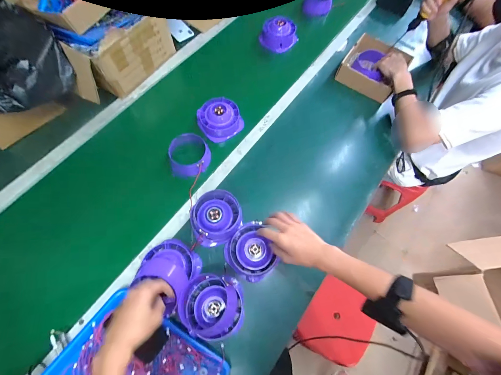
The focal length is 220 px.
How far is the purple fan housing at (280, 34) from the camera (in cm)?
88.6
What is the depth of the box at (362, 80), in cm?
81.7
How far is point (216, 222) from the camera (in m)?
0.58
